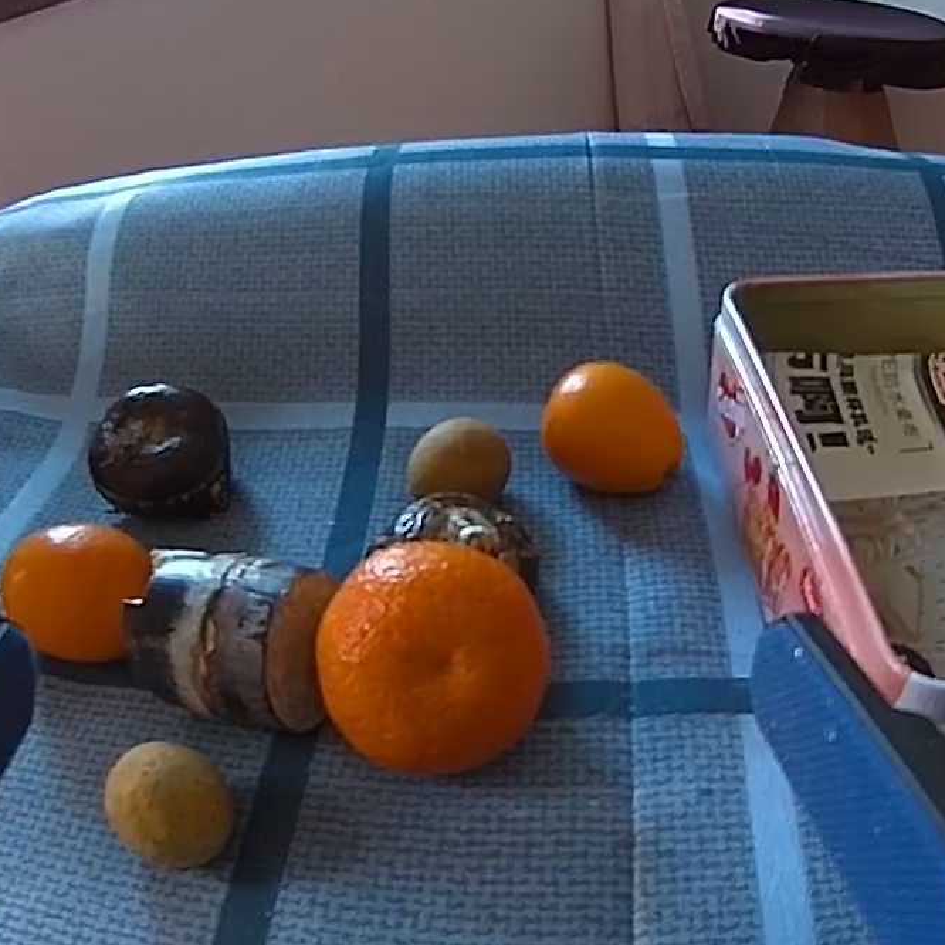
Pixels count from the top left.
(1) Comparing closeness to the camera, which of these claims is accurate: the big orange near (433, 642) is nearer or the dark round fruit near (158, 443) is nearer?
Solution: the big orange is nearer
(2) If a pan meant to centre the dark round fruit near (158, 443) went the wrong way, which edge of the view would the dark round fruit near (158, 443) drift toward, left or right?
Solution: left
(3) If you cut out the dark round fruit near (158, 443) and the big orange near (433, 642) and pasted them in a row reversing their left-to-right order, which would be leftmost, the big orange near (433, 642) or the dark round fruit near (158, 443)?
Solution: the big orange
